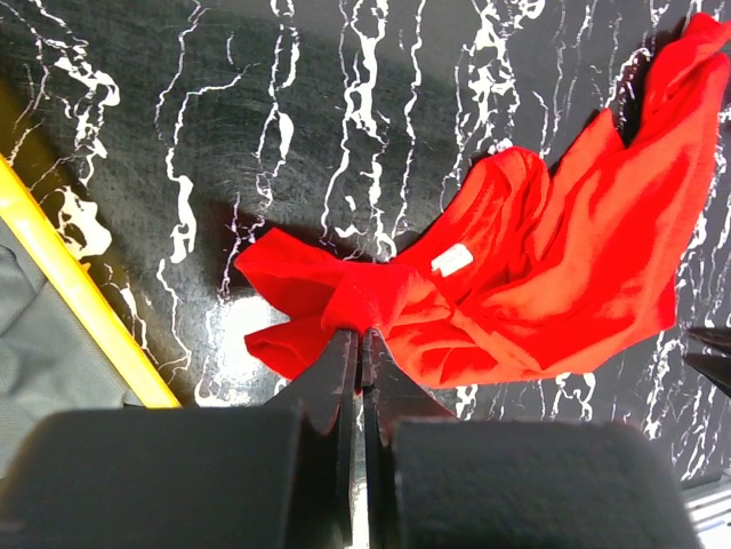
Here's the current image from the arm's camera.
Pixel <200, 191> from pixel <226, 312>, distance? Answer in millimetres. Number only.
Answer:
79
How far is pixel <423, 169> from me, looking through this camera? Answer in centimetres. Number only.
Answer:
33.4
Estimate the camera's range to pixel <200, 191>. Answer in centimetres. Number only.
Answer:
27.0
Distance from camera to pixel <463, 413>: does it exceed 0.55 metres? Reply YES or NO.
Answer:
NO
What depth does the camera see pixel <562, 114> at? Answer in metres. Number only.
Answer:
0.381
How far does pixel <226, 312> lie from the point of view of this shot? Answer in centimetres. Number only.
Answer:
29.3
